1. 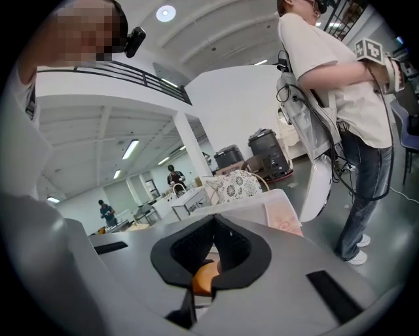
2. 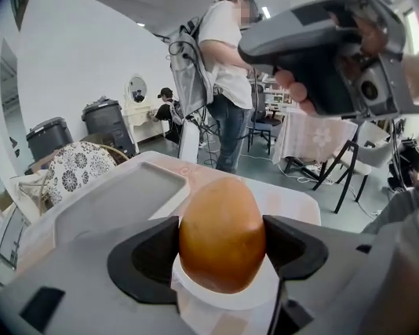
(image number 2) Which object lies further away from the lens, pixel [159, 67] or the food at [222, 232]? Pixel [159, 67]
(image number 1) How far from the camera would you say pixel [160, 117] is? 2.30 metres
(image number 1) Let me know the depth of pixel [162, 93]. 1.78 metres
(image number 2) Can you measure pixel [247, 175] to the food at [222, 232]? 1.39 metres
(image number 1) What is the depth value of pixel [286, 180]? 1.68 metres
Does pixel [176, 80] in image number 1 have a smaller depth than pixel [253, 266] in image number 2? No
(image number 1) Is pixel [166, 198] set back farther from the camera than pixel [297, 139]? Yes
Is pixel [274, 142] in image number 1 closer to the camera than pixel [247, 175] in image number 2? No
